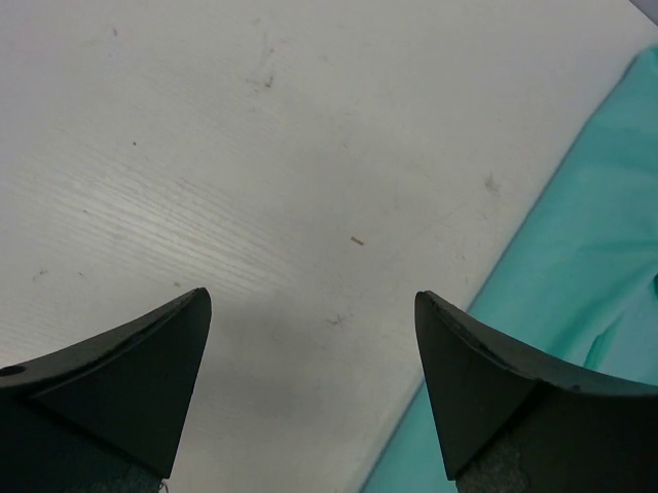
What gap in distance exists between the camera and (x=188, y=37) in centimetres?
25.7

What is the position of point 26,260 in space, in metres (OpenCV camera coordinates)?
(-0.166, 0.005, 0.221)

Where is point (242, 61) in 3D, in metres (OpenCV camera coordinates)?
(-0.056, -0.127, 0.267)

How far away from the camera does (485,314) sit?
306mm

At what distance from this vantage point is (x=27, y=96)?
0.23 meters

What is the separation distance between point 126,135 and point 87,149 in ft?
0.08

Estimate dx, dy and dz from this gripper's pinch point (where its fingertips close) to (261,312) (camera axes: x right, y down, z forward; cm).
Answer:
(-3.7, 2.3, 11.1)

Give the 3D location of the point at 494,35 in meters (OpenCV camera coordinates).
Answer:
(0.142, -0.183, 0.339)

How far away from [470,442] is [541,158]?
0.32m

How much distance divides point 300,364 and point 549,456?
0.22 meters

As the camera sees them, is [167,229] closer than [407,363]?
Yes

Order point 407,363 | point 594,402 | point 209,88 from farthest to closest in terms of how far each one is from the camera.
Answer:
point 407,363
point 209,88
point 594,402

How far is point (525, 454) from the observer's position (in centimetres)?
6.6

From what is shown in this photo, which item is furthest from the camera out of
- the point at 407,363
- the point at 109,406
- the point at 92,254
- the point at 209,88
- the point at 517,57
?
the point at 517,57

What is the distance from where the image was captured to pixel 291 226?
27.1cm

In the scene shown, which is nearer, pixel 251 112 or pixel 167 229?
pixel 167 229

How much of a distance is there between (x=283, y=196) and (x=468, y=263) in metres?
0.15

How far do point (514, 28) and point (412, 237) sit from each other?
0.21 metres

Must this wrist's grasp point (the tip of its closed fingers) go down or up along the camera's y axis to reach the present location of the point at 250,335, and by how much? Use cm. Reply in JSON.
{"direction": "down", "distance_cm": 3.6}

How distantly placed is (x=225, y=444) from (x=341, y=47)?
28.1cm

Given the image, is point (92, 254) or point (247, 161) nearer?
point (92, 254)

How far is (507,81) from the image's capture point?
0.34 m

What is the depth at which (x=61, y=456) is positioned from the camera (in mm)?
67

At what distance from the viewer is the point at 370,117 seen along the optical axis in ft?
0.97

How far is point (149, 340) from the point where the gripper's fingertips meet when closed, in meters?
0.06

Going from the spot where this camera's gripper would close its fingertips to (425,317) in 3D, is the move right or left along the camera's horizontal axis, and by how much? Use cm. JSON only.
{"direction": "right", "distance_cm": 3.7}

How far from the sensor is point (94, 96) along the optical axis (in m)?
0.24
